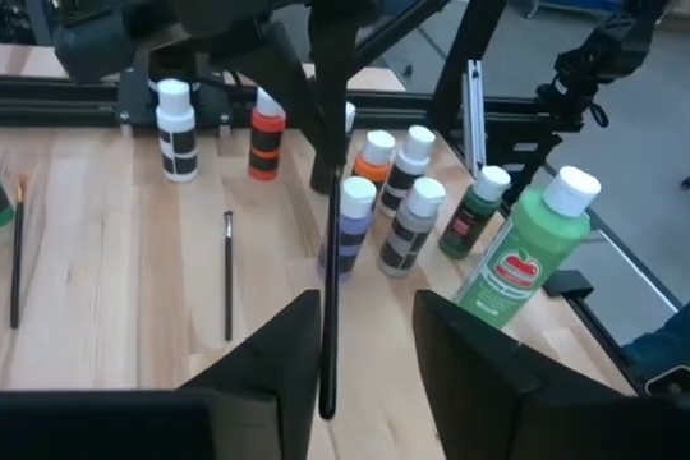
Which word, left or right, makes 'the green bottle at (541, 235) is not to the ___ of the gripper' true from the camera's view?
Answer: left
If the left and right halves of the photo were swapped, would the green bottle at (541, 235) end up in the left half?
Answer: yes
